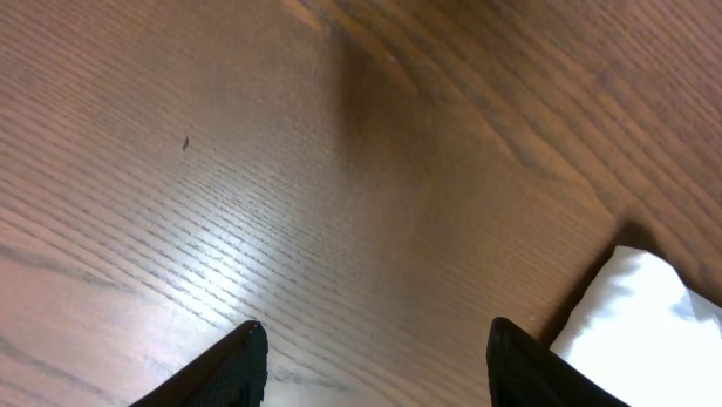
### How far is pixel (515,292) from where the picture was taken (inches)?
The depth of pixel (515,292) is 9.9 inches.

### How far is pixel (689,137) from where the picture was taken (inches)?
The depth of pixel (689,137) is 9.7 inches.

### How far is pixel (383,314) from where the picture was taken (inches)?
The depth of pixel (383,314) is 9.6 inches.

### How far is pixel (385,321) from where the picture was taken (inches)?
The depth of pixel (385,321) is 9.6 inches.

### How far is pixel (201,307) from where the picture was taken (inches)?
The depth of pixel (201,307) is 9.0 inches.

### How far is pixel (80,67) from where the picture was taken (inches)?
The depth of pixel (80,67) is 7.7 inches.

